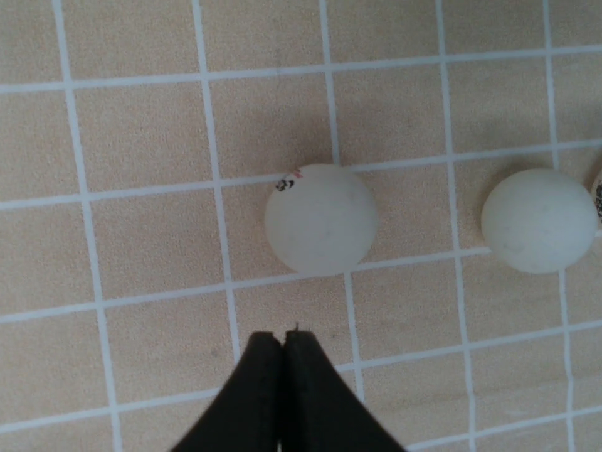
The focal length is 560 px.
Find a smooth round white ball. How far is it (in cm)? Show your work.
Pixel: (320, 208)
Opposite edges: (264, 220), (377, 220)
Apparent span = 377 - 264 = 113 px
Actual span ≈ 3.8 cm
Distance from the camera = focal length * actual span / apparent span = 560 * 3.8 / 113 = 18.8 cm
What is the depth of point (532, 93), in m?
0.233
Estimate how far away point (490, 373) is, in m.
0.238
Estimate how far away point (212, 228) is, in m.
0.210
